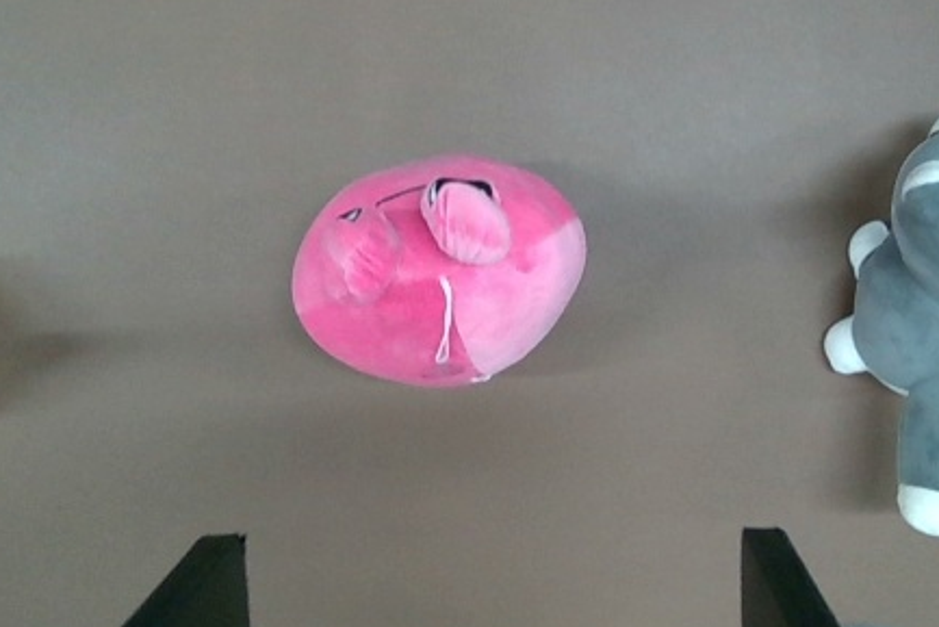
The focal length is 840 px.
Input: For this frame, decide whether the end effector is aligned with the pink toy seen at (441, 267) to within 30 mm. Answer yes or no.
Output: no
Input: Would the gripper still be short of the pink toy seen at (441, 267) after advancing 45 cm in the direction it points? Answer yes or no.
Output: no
